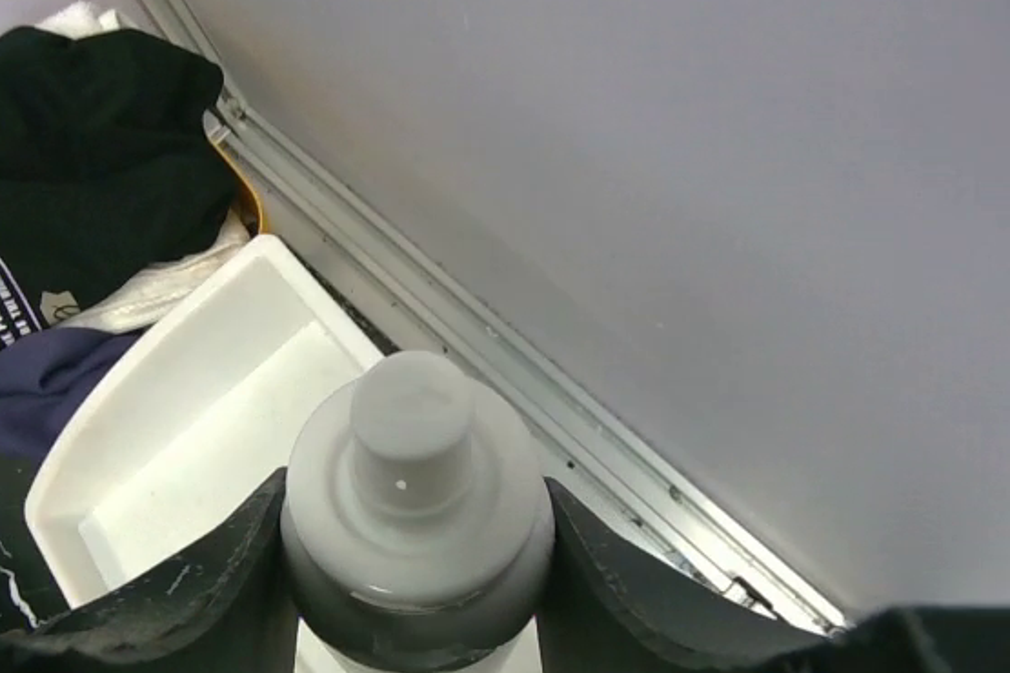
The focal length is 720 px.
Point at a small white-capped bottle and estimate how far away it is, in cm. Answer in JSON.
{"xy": [417, 513], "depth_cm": 10.2}
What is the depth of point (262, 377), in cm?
32.9
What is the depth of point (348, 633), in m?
0.111
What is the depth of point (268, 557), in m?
0.103
